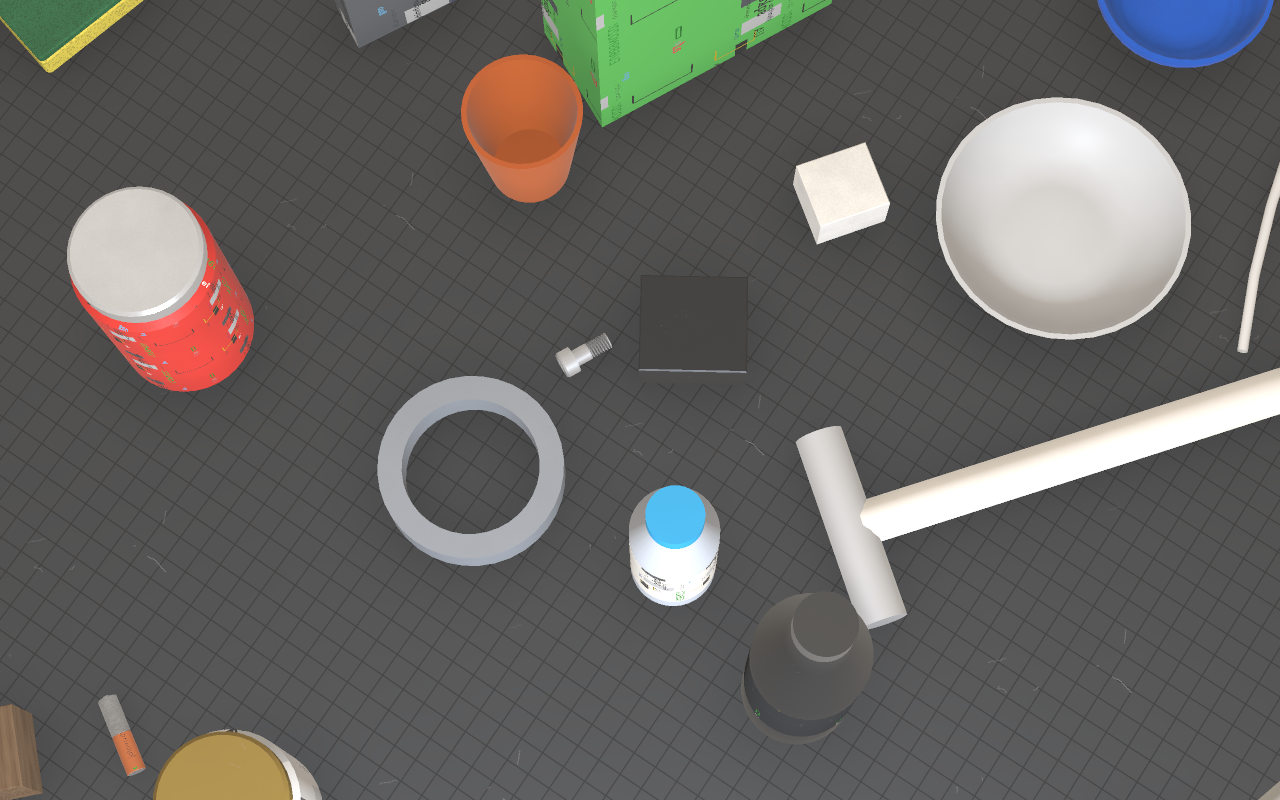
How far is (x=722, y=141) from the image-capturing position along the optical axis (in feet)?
4.490

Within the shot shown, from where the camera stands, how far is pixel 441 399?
130.6 cm

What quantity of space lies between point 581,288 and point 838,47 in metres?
0.210

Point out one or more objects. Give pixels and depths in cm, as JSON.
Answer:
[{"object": "bottle", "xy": [806, 667], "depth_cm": 110.3}]

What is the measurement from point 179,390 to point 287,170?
0.144 metres

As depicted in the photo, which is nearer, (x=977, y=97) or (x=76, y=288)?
(x=76, y=288)

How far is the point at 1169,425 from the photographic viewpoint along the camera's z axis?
4.262ft

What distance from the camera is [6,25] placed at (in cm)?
137.9

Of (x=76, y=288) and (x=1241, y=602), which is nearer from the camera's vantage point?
(x=76, y=288)

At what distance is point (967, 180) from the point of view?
134.2 centimetres

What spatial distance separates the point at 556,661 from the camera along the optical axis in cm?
129.4

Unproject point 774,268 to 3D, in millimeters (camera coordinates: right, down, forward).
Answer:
(77, -75, 1349)

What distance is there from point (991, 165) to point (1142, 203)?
0.289ft

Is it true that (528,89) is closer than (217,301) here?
No

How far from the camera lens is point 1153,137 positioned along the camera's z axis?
4.360ft

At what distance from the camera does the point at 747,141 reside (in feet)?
4.490

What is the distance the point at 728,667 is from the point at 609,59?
1.108 ft

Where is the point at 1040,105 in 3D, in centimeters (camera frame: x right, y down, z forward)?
(22.7, -16.7, 133.5)
